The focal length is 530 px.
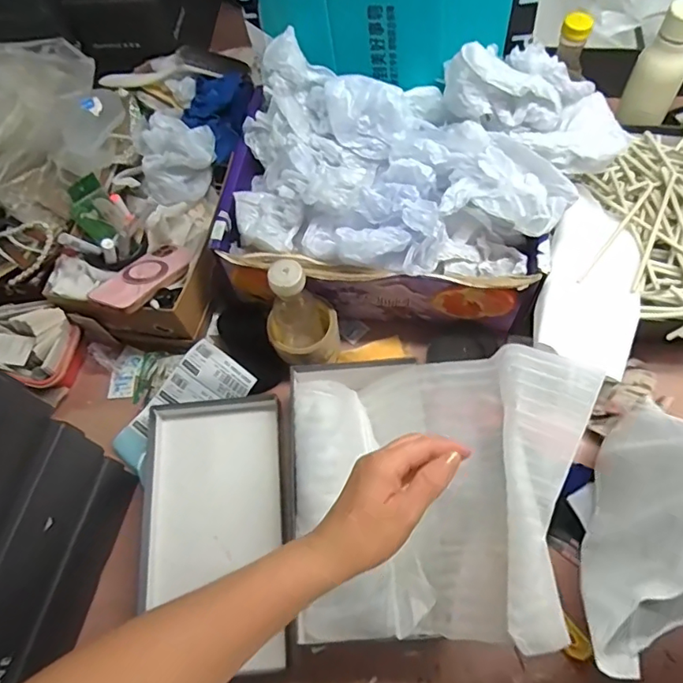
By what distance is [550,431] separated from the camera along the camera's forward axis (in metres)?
0.50

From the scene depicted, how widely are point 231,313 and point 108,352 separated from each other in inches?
7.04

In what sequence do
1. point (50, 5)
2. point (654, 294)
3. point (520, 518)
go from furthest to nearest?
1. point (50, 5)
2. point (654, 294)
3. point (520, 518)

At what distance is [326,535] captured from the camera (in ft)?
1.25

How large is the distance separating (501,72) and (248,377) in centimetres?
47.6

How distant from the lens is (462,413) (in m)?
0.60

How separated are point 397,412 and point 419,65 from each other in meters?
0.45

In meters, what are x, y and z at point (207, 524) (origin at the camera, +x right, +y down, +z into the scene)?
(-0.162, 0.222, 0.648)

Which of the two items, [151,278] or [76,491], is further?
[151,278]

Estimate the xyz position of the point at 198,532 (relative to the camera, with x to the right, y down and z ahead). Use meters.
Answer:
(-0.173, 0.231, 0.645)

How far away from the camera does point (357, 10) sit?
65.5 centimetres

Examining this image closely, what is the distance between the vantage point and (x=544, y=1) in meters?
1.01

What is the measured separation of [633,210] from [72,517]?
745mm

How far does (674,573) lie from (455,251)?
15.32 inches

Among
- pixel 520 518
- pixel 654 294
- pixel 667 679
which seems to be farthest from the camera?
pixel 654 294

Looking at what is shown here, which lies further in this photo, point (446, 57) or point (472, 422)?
point (446, 57)

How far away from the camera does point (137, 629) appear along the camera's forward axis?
34.5 centimetres

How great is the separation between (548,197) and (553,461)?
0.30 meters

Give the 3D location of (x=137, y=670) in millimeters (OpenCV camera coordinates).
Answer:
(-127, 206, 334)

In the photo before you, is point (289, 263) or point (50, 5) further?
point (50, 5)

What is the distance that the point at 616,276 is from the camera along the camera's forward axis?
2.132 ft

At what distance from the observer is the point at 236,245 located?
68.7cm

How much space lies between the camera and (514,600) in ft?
1.44
